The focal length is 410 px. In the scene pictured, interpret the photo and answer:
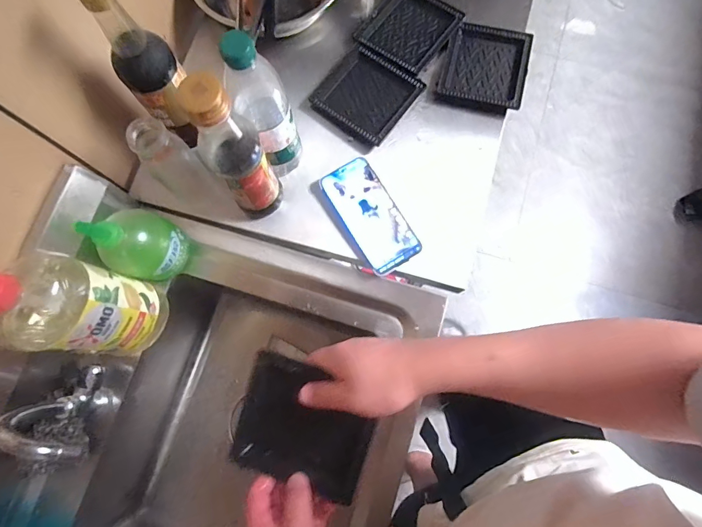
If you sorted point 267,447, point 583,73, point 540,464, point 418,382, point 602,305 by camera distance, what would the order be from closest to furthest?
point 418,382 < point 267,447 < point 540,464 < point 602,305 < point 583,73

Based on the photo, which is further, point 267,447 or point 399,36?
point 399,36

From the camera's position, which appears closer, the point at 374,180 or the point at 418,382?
the point at 418,382

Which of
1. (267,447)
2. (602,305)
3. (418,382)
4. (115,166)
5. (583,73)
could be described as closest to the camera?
(418,382)

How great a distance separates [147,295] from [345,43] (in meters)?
0.498

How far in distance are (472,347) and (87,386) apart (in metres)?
0.529

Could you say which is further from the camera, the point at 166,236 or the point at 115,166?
the point at 115,166

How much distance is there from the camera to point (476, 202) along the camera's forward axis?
1561mm

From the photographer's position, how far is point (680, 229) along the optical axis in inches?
63.29

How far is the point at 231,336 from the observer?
0.850 metres

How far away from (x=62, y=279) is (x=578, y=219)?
1.723 metres

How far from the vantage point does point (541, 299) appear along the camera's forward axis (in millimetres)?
1554

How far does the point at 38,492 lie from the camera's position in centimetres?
62.7

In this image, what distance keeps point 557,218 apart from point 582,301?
0.337 meters

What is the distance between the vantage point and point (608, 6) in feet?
6.172

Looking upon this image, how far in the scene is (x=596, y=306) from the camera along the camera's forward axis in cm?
156.6

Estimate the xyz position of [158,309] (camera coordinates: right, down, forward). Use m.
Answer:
(-0.273, 0.065, 0.582)

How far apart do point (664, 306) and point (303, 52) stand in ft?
5.194

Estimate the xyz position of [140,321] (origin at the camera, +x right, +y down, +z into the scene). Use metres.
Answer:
(-0.280, 0.077, 0.546)

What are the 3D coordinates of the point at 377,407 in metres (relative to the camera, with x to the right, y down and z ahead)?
(0.023, 0.125, 0.357)

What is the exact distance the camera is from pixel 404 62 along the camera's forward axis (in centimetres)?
65.3

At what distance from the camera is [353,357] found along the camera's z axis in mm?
378

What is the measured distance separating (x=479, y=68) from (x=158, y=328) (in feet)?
2.070
